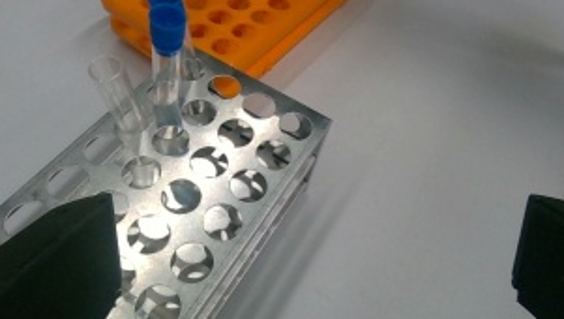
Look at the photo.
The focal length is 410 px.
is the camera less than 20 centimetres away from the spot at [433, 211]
no
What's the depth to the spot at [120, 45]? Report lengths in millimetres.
340 millimetres
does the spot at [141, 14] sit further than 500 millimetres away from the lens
no
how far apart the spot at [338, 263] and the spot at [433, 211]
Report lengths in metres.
0.09 metres
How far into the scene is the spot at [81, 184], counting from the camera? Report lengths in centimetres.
19 centimetres
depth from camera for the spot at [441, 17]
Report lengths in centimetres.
42 centimetres
